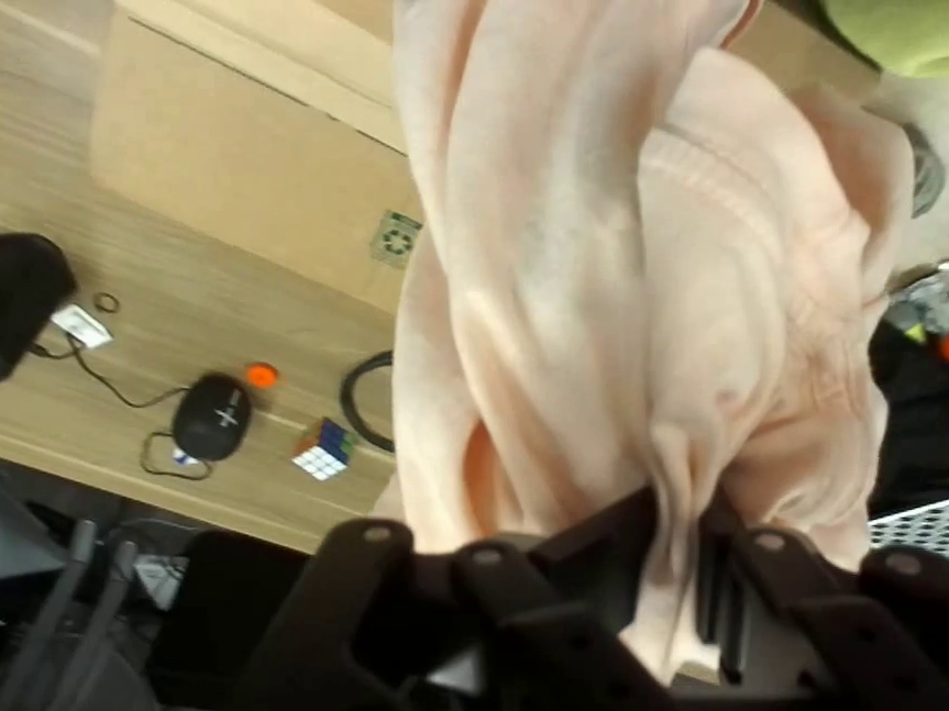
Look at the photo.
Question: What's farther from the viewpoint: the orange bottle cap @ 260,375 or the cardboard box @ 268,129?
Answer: the orange bottle cap

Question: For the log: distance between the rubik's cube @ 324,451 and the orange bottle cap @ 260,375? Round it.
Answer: roughly 0.14 m

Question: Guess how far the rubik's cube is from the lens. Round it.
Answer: roughly 1.18 m

